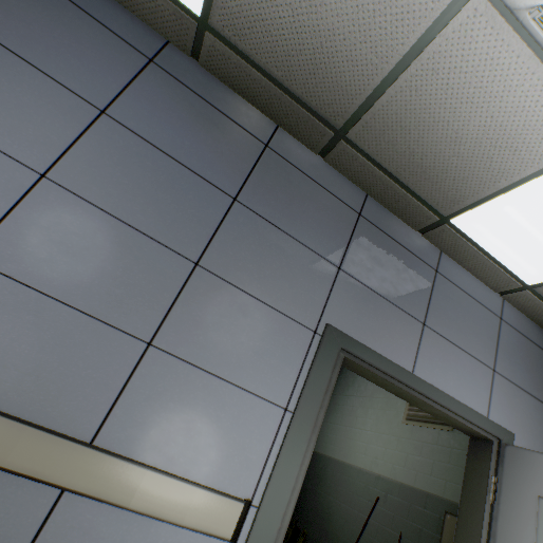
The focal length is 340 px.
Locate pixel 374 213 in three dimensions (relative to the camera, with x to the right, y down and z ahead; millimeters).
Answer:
(789, -429, 2545)

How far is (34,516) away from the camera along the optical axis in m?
1.34

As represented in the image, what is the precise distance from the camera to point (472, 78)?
1.66 meters

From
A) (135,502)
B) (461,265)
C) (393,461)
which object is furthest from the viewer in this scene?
(393,461)

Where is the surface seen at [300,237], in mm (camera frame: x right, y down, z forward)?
(198, -218, 2219)

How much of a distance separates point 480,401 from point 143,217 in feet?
8.83

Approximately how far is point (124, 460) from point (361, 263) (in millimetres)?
1793

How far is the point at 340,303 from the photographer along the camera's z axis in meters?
2.20

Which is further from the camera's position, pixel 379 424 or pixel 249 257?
pixel 379 424

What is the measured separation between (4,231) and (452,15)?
220 cm

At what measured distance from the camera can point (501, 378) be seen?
2611 mm

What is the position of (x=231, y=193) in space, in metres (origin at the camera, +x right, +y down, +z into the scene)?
(-0.23, -0.46, 2.11)

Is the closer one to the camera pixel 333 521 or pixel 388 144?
pixel 388 144

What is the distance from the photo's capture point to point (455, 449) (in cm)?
340

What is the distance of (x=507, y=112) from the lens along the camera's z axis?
5.61 feet

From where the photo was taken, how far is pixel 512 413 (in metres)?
2.56

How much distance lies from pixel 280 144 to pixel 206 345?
1.44 metres

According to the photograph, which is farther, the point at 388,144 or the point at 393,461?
the point at 393,461

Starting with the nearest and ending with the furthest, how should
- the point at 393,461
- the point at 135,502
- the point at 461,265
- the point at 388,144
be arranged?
the point at 135,502 < the point at 388,144 < the point at 461,265 < the point at 393,461

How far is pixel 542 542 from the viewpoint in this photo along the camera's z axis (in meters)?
1.88

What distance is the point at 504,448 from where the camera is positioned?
2.28 metres

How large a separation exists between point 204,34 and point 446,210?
6.29 feet

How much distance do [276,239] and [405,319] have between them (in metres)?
1.11
